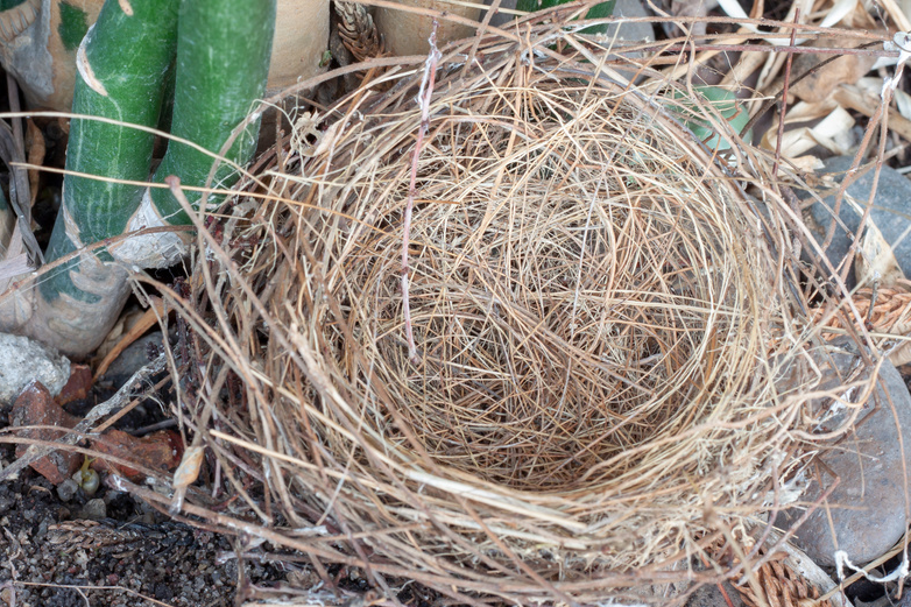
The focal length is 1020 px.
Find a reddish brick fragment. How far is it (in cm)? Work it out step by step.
Position in the image: (44, 415)
Opposite edges: (27, 386), (64, 480)
Size in the image = sqrt((64 - 27)^2 + (480 - 386)^2) = 101 px
Physical size ≈ 1.8 cm
Depth = focal length * physical size / size in the image = 1020 * 1.8 / 101 = 18.2 cm
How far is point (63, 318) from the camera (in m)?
0.192
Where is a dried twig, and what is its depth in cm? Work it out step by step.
Position in the image: (414, 164)
Opposite edges: (409, 358), (435, 20)
Size in the image = sqrt((435 - 409)^2 + (358 - 20)^2) = 339 px
Physical size ≈ 5.3 cm
Depth = focal length * physical size / size in the image = 1020 * 5.3 / 339 = 15.9 cm
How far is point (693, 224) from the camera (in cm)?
17.8
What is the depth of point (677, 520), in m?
0.153
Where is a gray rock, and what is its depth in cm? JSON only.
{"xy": [8, 367], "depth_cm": 18.5}
